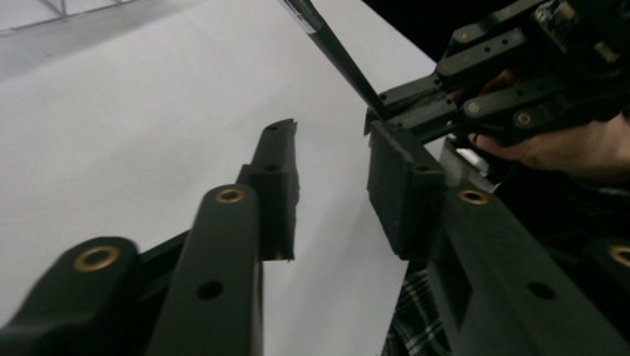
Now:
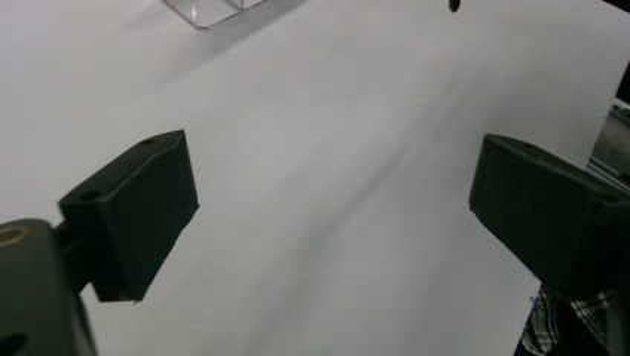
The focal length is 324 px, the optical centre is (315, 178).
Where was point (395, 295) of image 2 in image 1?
out of view
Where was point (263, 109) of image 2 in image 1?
[85, 156]
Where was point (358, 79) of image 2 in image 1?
[216, 122]
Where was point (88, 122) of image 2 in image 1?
out of view
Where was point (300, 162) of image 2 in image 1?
[134, 229]
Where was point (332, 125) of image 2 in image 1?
[179, 179]
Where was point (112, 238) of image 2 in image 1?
on the gripper
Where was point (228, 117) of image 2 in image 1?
[25, 168]
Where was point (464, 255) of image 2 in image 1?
[318, 324]
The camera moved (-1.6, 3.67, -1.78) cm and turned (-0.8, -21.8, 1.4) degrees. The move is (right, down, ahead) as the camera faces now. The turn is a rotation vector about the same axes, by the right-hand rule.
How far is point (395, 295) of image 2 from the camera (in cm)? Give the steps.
Match in image 1: out of view, so can't triangulate
Depth by eye ≈ 17.9 cm
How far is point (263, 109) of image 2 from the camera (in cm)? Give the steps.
Match in image 1: (85, 156)
Lens distortion: small
Without the rotation = (85, 156) rotated by (0.8, 21.8, -1.4) degrees = (236, 159)
Disparity in y = 159 − 109 = 50 px
Pixels from centre = 159 − 178 = -19 px
Depth = (focal length × move down − pixels from centre × move ahead) / disparity = (324 × 3.67 − (-19) × (-1.78)) / 50 = (1189.08 − 33.82) / 50 = 1155.26 / 50 = 23.1 cm
